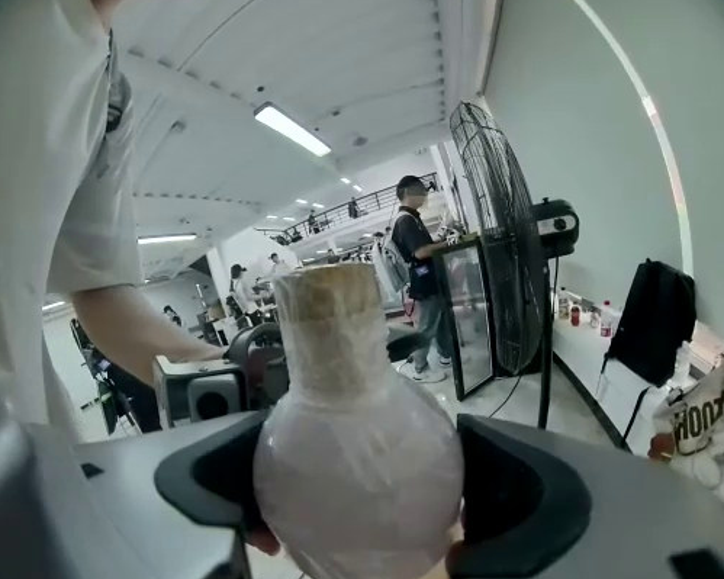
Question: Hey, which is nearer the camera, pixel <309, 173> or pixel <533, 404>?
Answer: pixel <533, 404>

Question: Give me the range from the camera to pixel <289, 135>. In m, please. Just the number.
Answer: 1.97

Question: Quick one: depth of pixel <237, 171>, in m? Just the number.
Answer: 2.84

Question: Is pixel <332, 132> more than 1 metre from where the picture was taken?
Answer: Yep.

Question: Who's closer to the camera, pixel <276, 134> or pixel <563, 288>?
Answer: pixel <563, 288>

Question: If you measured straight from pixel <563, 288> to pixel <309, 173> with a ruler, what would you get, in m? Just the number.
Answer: 3.97

